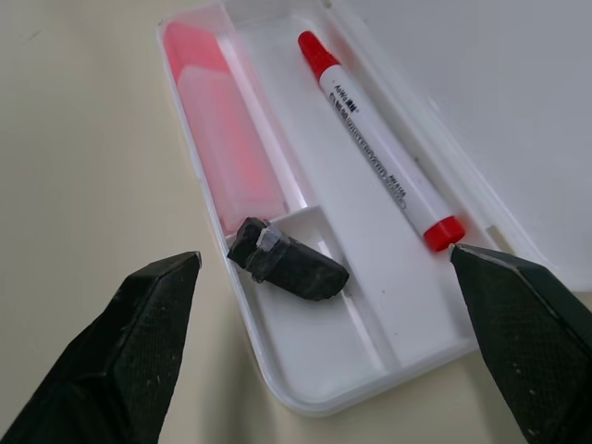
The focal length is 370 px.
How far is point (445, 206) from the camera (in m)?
0.138
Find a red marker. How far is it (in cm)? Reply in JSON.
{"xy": [416, 196], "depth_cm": 14.1}
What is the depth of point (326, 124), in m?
0.169
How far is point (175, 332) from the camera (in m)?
0.082
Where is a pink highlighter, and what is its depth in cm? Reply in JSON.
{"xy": [243, 184], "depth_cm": 14.1}
